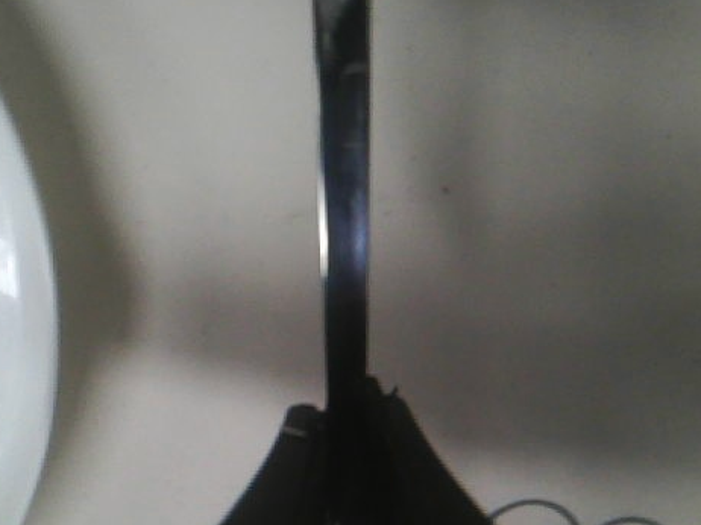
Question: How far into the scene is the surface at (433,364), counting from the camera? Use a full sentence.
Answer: From the lens, the surface at (433,364) is about 16.1 centimeters away.

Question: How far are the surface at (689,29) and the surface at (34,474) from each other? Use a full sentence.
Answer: The distance from the surface at (689,29) to the surface at (34,474) is 15.4 centimeters.

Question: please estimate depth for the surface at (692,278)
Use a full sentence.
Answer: As far as I can tell, the surface at (692,278) is 15.8 centimeters from the camera.

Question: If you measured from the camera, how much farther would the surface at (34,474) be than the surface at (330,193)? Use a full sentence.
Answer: The difference in camera distance, the surface at (34,474) minus the surface at (330,193), is 3.4 centimeters.

